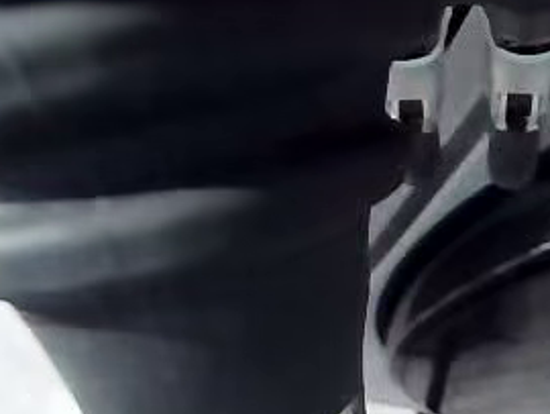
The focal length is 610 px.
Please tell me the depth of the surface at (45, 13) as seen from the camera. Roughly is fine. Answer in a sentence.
It's 6 centimeters away.
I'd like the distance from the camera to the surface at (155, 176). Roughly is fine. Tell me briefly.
Around 6 centimeters.
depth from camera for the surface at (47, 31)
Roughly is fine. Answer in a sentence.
The depth is 6 centimeters.
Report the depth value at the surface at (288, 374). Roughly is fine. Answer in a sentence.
That's 7 centimeters.
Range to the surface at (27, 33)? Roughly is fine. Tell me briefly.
6 centimeters from the camera.
